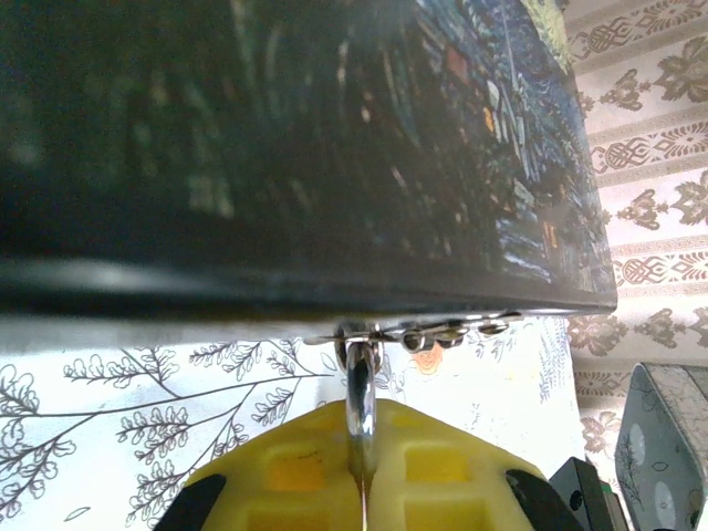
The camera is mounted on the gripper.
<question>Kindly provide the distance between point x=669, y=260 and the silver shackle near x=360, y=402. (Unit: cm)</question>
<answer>56.0 cm</answer>
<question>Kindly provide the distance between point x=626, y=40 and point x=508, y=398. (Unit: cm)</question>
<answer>44.8 cm</answer>
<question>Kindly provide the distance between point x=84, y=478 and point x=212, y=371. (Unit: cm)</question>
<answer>4.0 cm</answer>
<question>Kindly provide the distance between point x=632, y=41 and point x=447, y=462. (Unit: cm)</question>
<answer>59.7 cm</answer>
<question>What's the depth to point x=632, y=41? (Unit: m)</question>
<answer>0.494 m</answer>
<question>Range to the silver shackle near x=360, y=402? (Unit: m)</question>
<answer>0.067 m</answer>
